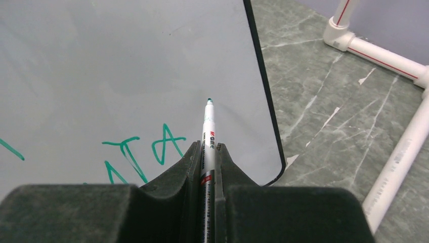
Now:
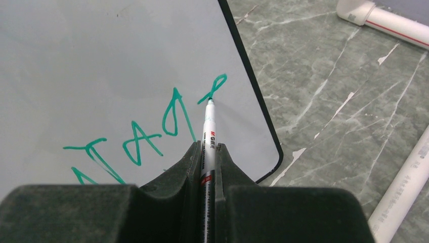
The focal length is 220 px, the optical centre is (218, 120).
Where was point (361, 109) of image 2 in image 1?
[345, 121]
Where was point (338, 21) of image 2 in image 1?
[325, 47]
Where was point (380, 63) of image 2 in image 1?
[360, 83]
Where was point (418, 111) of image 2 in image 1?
[393, 125]
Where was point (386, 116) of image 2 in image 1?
[367, 128]
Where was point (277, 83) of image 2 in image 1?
[273, 97]
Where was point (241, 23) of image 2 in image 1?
hidden
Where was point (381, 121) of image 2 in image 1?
[363, 132]
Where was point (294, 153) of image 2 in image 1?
[288, 159]
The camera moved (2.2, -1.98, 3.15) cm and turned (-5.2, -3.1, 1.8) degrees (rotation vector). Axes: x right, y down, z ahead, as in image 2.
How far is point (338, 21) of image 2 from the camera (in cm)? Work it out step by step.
Match in image 1: (325, 47)
Lens distortion: small
Without the rotation = (325, 47) rotated by (5.2, 3.1, -1.8) degrees = (342, 18)
Disparity in x = 342 - 338 = 4 px, too small to triangulate
Depth by eye ≈ 35.9 cm
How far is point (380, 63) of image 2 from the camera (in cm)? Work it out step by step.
Match in image 1: (360, 83)
Lens distortion: small
Without the rotation = (360, 83) rotated by (5.2, 3.1, -1.8) degrees = (379, 55)
Disparity in y = 55 - 63 = -8 px, too small to triangulate
Depth by eye ≈ 32.6 cm
